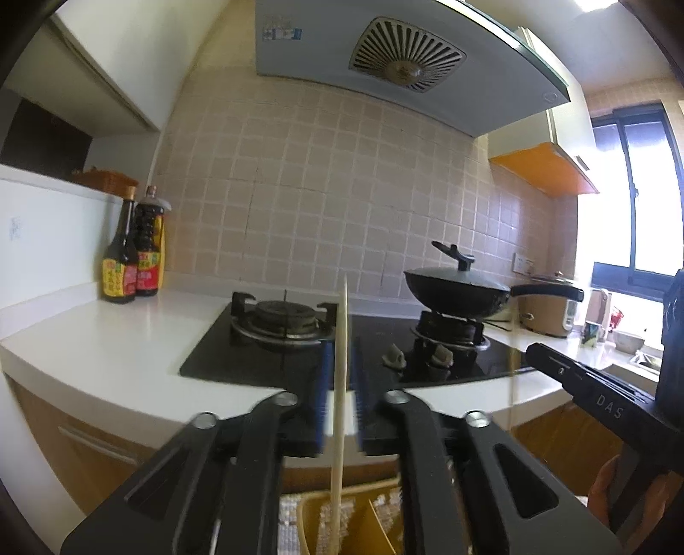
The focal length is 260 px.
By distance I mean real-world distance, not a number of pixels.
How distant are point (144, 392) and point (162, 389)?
2.3 centimetres

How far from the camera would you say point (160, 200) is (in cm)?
58.7

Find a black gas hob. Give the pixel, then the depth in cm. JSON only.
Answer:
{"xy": [265, 363], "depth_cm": 35.9}

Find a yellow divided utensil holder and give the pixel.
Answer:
[368,525]

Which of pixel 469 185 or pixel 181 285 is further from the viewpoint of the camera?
pixel 469 185

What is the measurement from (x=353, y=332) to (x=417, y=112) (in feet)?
2.743

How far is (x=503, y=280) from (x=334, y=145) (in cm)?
90.0

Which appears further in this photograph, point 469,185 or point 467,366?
point 469,185

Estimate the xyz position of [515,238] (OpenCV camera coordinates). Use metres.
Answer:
(0.802, -0.206, 1.015)

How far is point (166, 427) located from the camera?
18.5cm

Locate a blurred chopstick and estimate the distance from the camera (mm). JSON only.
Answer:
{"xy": [511, 384], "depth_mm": 372}

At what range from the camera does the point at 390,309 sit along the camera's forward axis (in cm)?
87.6

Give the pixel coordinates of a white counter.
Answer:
(107,350)

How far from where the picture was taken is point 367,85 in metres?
0.725

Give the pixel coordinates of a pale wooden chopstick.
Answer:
(341,384)

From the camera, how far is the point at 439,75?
0.596 meters

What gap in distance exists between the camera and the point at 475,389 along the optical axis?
14.04 inches

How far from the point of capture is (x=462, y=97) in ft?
2.173

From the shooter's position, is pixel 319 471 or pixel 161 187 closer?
pixel 319 471

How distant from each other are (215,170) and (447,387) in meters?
0.821

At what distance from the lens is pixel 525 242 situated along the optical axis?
103.6 centimetres

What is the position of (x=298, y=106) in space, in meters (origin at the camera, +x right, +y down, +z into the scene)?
(-0.146, -0.582, 0.720)
